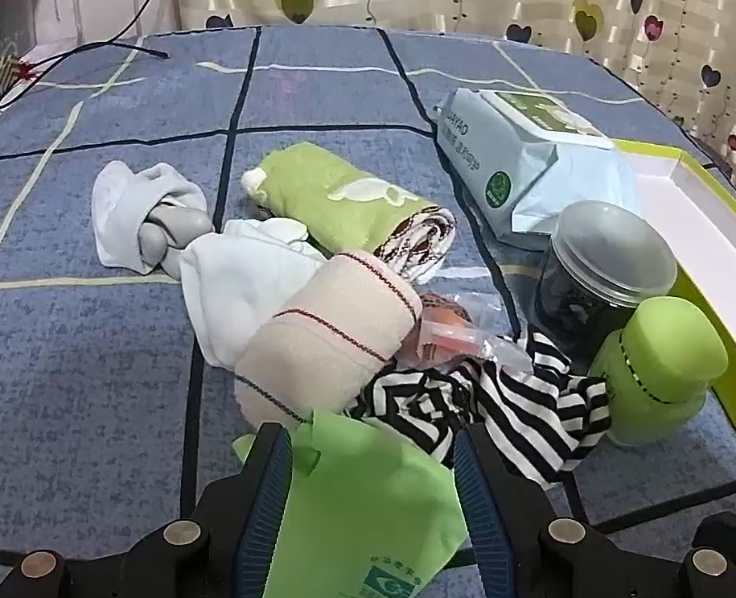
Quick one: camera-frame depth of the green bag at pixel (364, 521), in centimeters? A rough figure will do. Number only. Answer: 17
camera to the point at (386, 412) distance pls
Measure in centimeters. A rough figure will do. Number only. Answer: 20
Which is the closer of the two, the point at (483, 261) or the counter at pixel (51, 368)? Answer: counter at pixel (51, 368)
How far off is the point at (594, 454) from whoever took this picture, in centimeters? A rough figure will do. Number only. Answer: 21
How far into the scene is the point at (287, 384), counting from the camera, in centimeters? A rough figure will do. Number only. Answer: 18
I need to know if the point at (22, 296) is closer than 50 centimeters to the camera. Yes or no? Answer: yes
